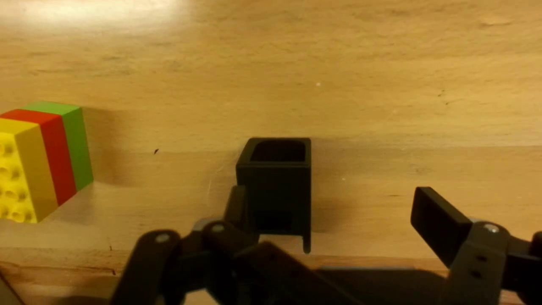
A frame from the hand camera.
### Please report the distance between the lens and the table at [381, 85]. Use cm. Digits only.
19.6

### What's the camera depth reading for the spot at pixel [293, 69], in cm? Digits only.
19.7

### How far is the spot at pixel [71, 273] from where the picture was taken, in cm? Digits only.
29.9

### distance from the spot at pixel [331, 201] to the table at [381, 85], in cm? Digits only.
9.2

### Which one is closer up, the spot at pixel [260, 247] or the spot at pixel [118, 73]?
spot at pixel [260, 247]

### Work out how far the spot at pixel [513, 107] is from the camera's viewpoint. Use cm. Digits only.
19.2

